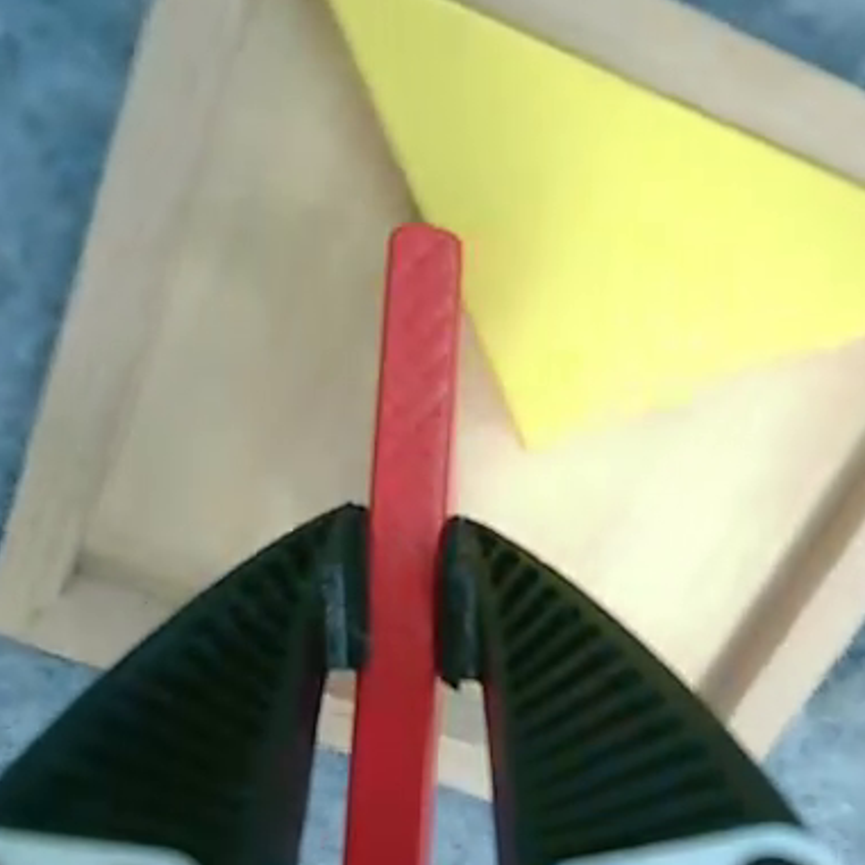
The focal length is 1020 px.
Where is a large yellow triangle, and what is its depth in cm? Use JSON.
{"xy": [623, 237], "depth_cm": 12.4}
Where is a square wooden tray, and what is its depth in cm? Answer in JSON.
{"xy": [121, 305], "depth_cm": 13.2}
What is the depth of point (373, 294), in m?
0.138
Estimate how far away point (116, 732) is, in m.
0.085
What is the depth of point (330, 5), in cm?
12.1
